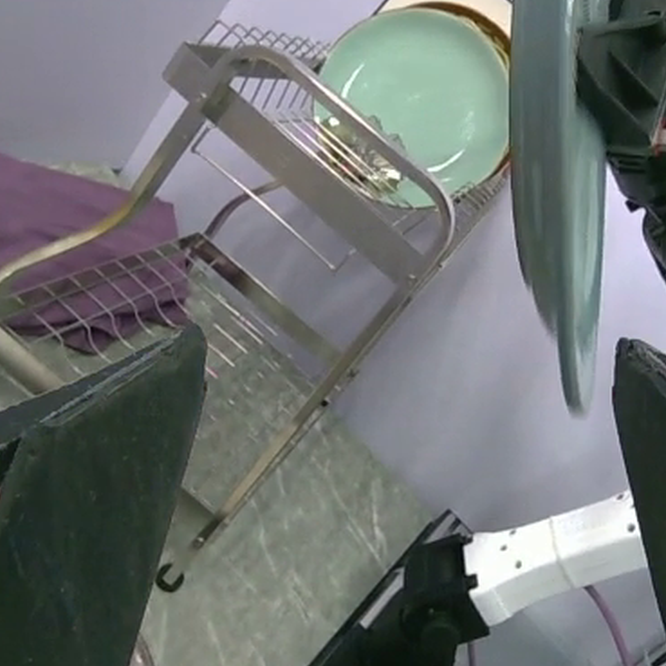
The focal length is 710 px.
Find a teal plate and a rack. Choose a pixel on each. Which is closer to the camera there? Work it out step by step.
Teal plate: pixel (416, 71), depth ~ 70.4 cm
Rack: pixel (307, 170), depth ~ 49.6 cm
Depths: 49.6 < 70.4
Answer: rack
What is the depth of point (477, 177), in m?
0.69
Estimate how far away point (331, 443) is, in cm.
89.5
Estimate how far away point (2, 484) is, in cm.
8.1
